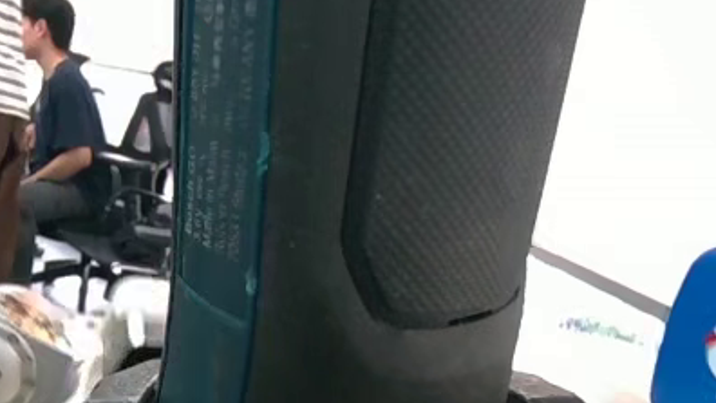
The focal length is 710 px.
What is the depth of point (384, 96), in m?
0.06
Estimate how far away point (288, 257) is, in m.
0.06
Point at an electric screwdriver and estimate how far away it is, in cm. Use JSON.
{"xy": [378, 29], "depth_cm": 5.5}
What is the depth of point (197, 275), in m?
0.07
